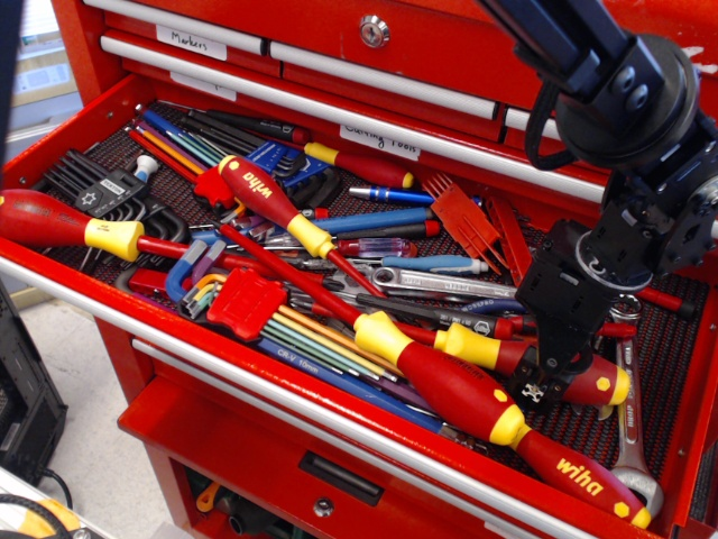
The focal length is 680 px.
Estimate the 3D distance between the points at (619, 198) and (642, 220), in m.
0.016
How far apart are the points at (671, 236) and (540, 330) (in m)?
0.091
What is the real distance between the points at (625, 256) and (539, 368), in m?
0.079
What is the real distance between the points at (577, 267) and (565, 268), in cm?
0.6
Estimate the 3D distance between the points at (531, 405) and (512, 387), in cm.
2.3
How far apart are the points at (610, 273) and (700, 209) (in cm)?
6.0
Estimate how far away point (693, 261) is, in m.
0.339
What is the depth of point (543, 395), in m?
0.382
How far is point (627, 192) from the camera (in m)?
0.343
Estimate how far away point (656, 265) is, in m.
0.324
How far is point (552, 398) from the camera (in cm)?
37.9
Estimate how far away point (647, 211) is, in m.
0.325
